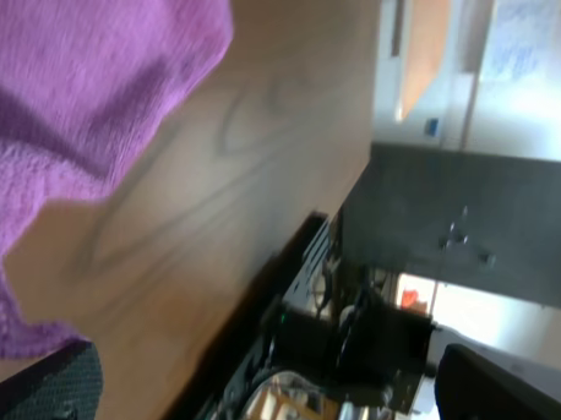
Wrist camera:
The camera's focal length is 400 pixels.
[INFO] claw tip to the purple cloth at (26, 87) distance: 14.0cm
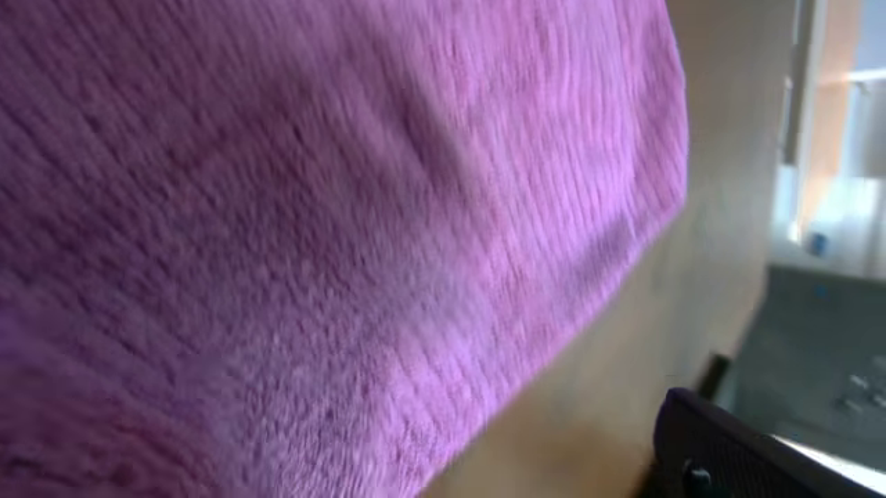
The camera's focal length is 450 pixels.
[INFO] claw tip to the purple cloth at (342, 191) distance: 5.4cm
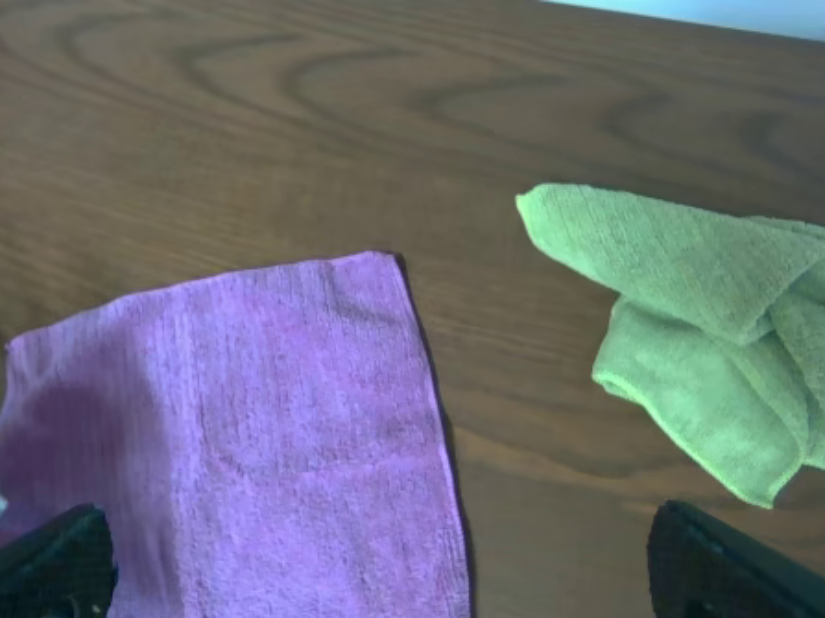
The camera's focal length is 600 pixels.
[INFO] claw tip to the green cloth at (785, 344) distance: 34.5cm
